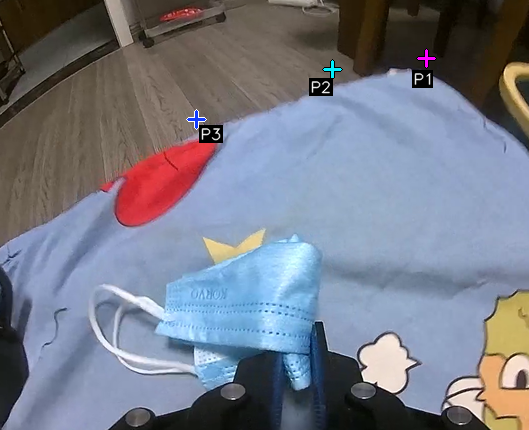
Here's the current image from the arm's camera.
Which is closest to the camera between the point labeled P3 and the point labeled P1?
the point labeled P3
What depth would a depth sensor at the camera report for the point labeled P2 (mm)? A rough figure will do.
730mm
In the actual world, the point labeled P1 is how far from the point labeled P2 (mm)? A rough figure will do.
339mm
